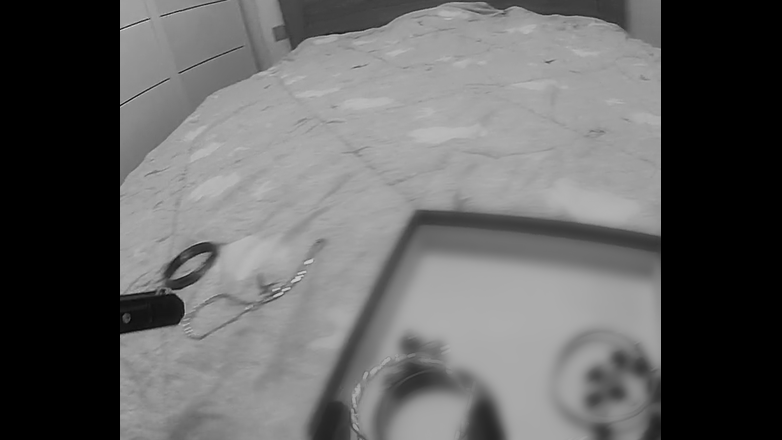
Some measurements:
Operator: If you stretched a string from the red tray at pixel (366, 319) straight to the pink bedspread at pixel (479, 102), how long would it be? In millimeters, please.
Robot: 535
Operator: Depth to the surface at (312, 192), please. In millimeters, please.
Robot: 481
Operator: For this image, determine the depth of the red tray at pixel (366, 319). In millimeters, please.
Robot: 256
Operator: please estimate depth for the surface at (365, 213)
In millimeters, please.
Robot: 410
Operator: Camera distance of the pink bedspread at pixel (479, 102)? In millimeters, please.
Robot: 677
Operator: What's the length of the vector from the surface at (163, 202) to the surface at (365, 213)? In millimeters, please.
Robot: 430
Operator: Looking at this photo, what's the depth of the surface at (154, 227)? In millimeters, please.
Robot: 531
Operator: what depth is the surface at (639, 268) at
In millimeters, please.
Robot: 264
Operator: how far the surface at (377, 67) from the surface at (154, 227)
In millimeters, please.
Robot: 772
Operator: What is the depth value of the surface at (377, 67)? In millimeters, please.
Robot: 1078
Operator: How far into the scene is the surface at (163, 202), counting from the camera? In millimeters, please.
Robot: 616
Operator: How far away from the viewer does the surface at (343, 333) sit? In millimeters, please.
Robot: 278
